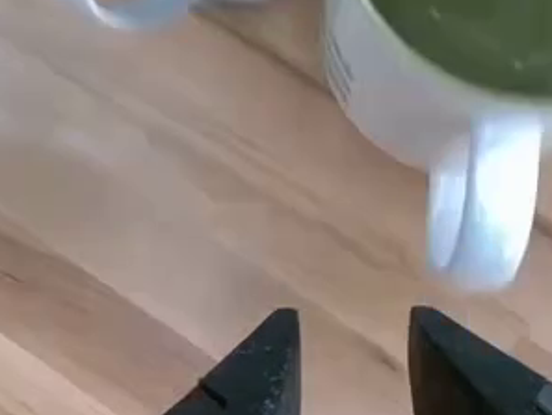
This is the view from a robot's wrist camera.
how far away is pixel (19, 412) from pixel (223, 201)
Give it in m.
Approximately 0.129m

how far away is pixel (233, 281) from pixel (158, 360)
Give it in m.
Approximately 0.047m

how far away is pixel (192, 53) from pixel (49, 90)
Give it in m.
Approximately 0.067m

Range to pixel (223, 201), in m?
Approximately 0.268m

Estimate depth: pixel (158, 360). Give it in m.
Approximately 0.264m

How far back from the lens is pixel (192, 53), in m?
Approximately 0.275m

How far does pixel (233, 281) lie from the point of view of this shot, in m?
Approximately 0.265m

